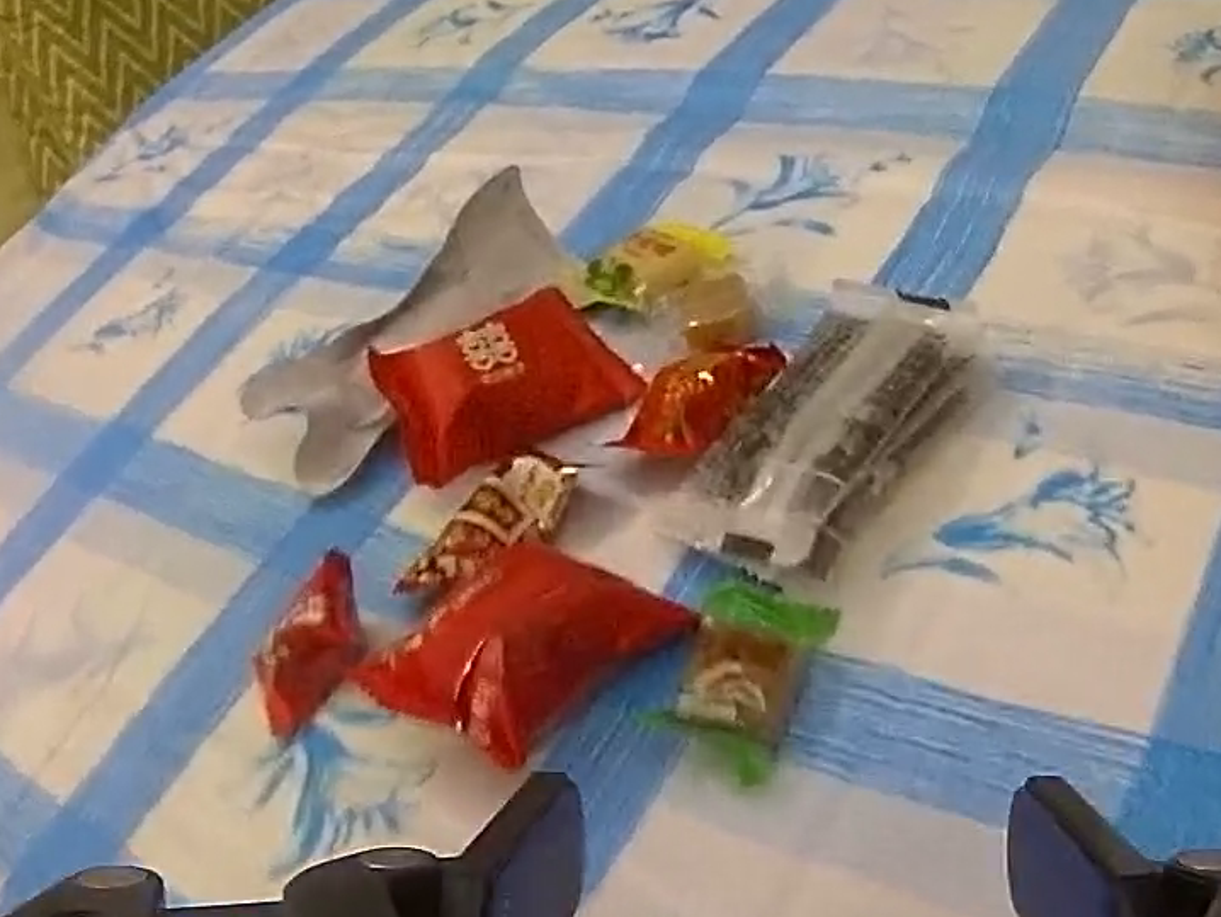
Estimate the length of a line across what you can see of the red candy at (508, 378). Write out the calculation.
Real span ≈ 6.0 cm
Edges: (398, 421), (602, 342)
Span in the image = sqrt((602 - 398)^2 + (421 - 342)^2) = 219 px
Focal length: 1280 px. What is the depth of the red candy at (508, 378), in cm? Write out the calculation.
Distance = focal length * real span / span in the image = 1280 * 6.0 / 219 = 35.1 cm
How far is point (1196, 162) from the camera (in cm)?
35.9
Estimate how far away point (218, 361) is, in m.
0.409
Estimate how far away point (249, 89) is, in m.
0.575
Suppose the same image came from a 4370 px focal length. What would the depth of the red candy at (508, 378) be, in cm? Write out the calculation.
Distance = focal length * real span / span in the image = 4370 * 6.0 / 219 = 119.7 cm
